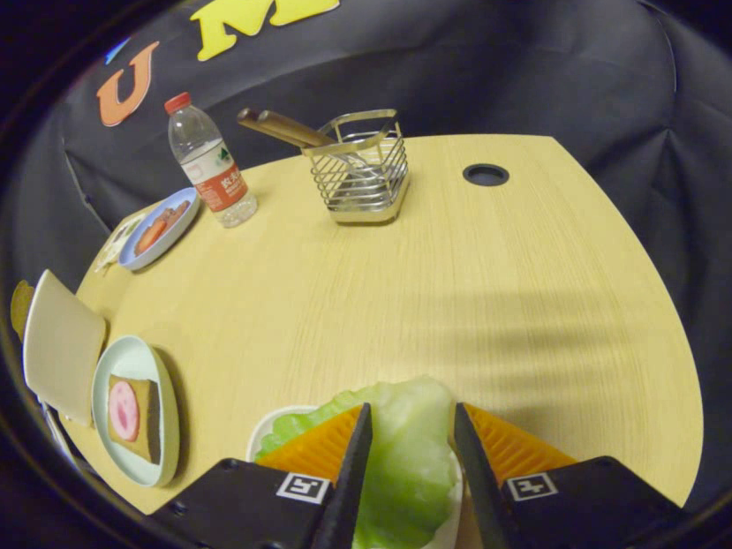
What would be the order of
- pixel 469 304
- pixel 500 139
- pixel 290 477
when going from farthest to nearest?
pixel 500 139
pixel 469 304
pixel 290 477

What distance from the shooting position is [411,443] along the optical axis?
0.398 ft

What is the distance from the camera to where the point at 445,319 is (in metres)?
0.20

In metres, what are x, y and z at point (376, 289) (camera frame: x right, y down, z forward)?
(0.008, 0.014, 0.233)

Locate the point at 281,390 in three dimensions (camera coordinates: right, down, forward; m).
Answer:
(-0.066, 0.096, 0.188)

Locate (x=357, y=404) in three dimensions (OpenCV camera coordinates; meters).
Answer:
(-0.008, 0.084, 0.146)

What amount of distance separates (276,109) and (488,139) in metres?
0.45

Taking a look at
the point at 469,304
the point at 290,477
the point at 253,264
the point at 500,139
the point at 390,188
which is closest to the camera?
the point at 290,477

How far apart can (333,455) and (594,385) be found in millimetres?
170

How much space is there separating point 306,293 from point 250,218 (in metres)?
0.20

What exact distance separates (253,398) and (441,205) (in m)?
0.28

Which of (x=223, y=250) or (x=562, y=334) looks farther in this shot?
(x=223, y=250)

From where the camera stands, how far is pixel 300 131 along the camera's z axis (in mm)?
192

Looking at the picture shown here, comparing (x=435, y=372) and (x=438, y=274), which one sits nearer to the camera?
(x=435, y=372)

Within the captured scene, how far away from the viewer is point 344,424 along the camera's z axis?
0.393 feet

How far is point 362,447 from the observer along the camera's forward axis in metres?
0.10

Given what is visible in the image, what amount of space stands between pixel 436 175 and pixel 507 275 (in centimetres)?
19.1

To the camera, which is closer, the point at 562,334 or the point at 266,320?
the point at 562,334

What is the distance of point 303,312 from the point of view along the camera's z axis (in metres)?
0.23

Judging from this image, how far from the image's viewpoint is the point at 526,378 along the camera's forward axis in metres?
0.15

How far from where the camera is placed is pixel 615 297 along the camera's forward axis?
16.6 centimetres

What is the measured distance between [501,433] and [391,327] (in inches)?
4.76

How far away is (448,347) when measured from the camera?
7.19 inches
